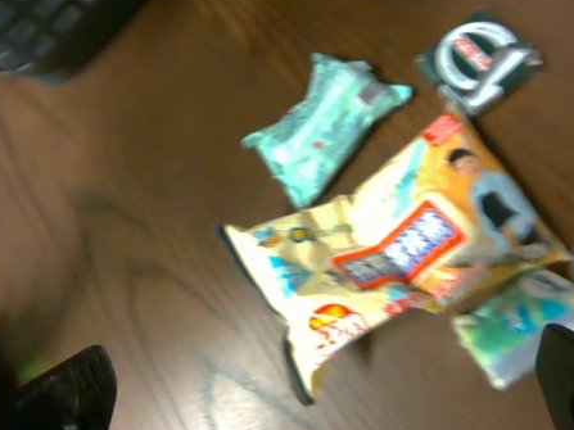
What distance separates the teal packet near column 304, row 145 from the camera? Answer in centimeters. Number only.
31.3
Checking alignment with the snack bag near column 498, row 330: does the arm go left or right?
right
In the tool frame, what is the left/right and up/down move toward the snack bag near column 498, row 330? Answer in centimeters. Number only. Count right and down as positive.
10.7, 8.8
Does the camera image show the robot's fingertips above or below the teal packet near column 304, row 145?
below
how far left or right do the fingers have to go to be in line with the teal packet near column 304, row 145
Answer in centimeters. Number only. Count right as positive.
-0.8
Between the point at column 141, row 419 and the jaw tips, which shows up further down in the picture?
the point at column 141, row 419
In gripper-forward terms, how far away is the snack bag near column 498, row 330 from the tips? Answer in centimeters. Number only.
12.2
